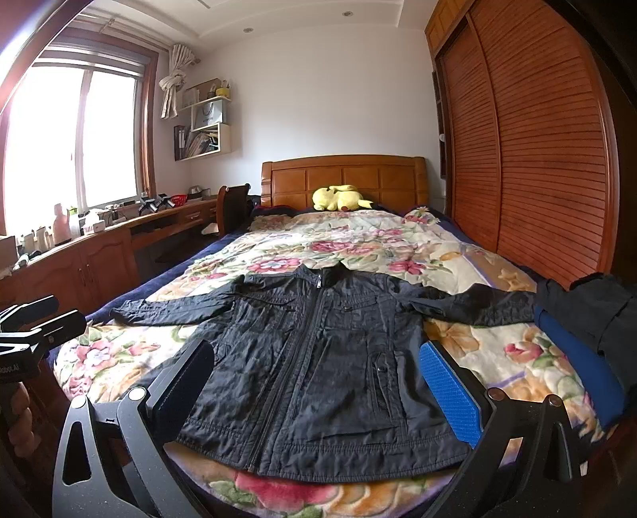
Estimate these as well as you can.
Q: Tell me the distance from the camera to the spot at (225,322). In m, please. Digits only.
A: 0.55
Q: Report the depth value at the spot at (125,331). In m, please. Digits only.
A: 0.52
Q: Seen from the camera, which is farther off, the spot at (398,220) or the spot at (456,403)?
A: spot at (398,220)
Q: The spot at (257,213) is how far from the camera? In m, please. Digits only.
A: 1.90
